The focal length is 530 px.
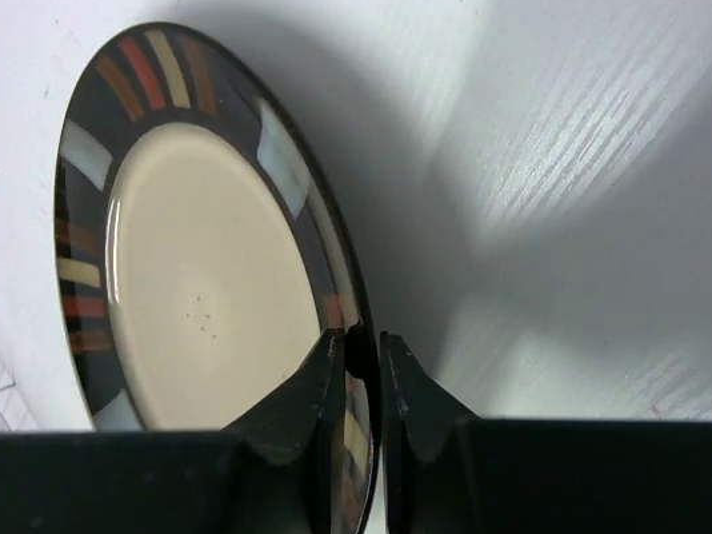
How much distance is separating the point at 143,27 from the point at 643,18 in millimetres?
153

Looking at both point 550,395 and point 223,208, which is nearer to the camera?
point 550,395

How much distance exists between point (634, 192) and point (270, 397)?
0.092m

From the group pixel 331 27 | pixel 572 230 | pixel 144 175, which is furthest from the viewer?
pixel 144 175

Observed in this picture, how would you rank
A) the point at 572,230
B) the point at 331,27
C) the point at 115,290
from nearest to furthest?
the point at 572,230 < the point at 331,27 < the point at 115,290

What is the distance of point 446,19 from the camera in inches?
5.26

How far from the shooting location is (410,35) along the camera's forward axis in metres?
0.141

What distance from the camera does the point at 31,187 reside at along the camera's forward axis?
0.340 metres

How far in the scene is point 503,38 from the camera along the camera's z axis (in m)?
0.126

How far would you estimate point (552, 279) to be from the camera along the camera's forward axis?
0.135m

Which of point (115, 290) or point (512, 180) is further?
point (115, 290)

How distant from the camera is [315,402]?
9.2 centimetres

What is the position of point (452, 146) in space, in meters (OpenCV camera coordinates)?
(0.026, -0.033, 0.143)

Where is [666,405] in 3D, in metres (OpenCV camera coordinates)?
(0.077, 0.034, 0.127)

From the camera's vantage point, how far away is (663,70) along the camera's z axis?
0.353ft

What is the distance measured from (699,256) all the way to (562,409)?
0.056 meters

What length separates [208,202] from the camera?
0.195 meters

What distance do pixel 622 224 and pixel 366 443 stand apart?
0.087 metres

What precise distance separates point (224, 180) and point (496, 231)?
0.096 metres

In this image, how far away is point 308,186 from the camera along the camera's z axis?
14.8 cm

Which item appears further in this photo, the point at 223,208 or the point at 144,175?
the point at 144,175

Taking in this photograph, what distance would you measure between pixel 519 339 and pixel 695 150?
0.064m

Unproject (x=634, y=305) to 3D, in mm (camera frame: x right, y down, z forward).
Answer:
(67, 9, 125)
